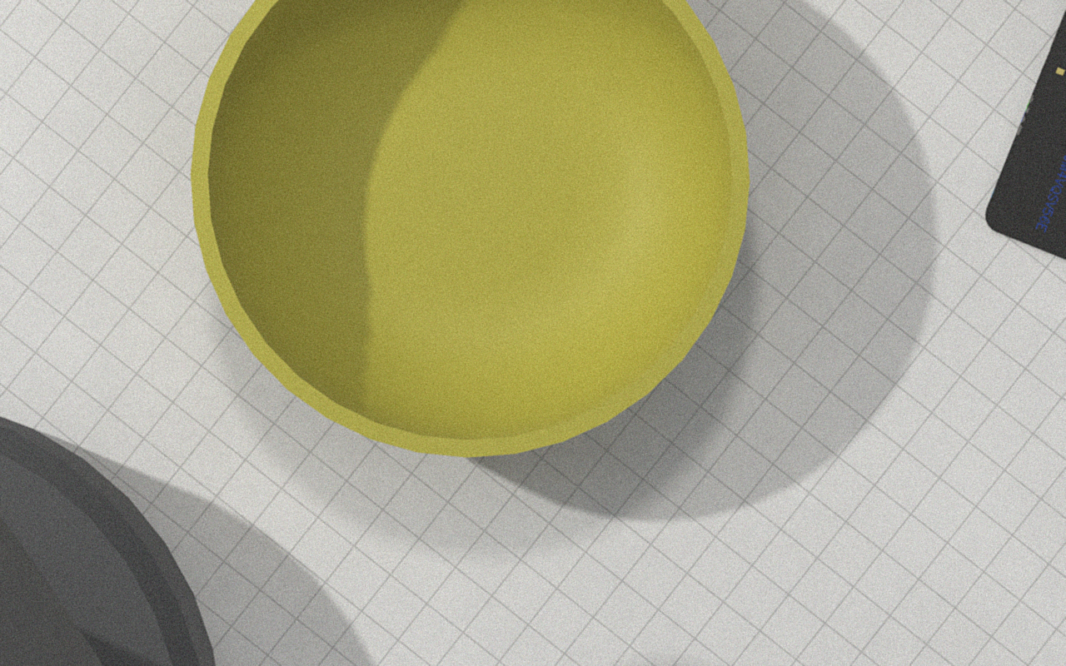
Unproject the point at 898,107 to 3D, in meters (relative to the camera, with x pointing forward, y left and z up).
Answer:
(0.625, -0.066, 0.041)

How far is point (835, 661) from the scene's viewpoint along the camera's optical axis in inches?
24.51

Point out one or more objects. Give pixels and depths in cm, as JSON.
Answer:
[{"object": "bowl", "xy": [470, 208], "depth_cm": 62.0}]

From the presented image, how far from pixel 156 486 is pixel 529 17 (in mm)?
108

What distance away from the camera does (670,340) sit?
599 mm

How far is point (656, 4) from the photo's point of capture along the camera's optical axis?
1.973 ft

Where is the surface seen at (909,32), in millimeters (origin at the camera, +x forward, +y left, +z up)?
(625, -68, 55)

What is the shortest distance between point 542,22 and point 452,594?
10.4cm

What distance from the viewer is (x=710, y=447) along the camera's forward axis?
623mm

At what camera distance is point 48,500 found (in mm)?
588

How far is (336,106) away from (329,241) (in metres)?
0.024

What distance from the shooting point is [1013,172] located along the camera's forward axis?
62.4cm

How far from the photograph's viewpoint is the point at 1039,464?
62.3 centimetres

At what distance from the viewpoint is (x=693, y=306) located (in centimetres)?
60.0
